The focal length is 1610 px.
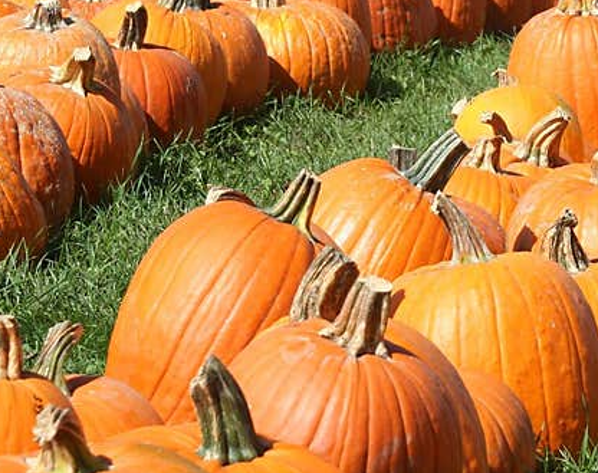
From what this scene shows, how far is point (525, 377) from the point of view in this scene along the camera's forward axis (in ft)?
11.1

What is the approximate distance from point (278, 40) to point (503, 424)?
3.50 meters

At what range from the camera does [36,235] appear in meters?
4.83

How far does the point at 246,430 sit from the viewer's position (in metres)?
2.65

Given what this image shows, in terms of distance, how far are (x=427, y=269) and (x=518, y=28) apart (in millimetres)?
4538

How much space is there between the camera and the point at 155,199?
5374 mm

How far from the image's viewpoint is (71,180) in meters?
5.06

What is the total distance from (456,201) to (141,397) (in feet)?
3.46

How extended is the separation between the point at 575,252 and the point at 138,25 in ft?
8.33

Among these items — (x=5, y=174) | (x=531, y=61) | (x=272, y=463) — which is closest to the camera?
(x=272, y=463)

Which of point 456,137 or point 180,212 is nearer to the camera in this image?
point 456,137

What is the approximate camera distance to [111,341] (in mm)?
3733

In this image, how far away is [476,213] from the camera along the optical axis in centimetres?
400

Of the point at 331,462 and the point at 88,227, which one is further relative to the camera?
the point at 88,227

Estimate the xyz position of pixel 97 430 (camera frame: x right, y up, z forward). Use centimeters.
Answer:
(-37, -36, 302)

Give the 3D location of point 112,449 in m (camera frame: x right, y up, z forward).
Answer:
(-0.29, -0.33, 2.54)

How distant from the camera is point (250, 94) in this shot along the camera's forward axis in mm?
6305

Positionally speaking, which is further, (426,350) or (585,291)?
(585,291)

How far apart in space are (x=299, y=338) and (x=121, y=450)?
55 centimetres

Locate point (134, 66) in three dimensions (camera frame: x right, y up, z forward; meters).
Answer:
(-0.58, 0.60, 5.74)

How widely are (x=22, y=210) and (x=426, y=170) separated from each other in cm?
137

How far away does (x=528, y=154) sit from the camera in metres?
4.54

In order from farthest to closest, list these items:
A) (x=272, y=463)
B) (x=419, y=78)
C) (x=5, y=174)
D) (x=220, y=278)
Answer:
(x=419, y=78), (x=5, y=174), (x=220, y=278), (x=272, y=463)
